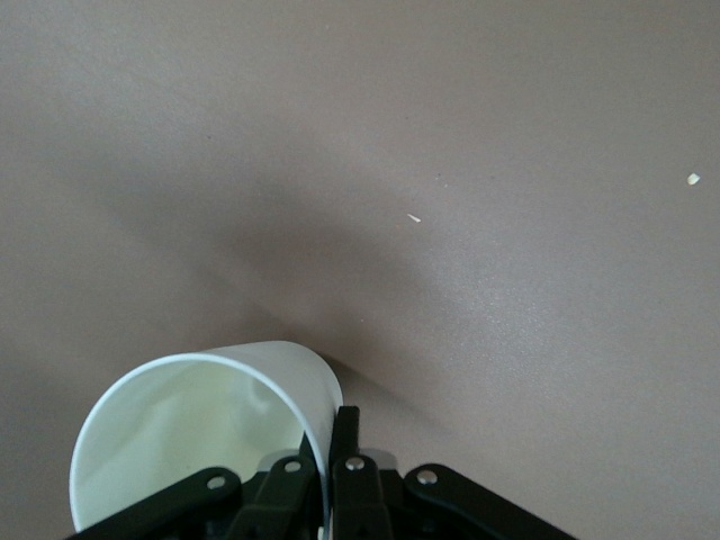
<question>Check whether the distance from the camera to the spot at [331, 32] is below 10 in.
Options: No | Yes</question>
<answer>Yes</answer>
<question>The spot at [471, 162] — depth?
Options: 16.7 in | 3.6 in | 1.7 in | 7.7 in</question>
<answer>7.7 in</answer>
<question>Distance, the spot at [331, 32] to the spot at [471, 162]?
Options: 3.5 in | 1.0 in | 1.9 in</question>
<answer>3.5 in</answer>
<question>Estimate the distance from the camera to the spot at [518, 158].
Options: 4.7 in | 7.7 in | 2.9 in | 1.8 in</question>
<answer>7.7 in</answer>
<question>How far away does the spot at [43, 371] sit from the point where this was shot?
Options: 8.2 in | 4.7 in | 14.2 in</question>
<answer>8.2 in</answer>
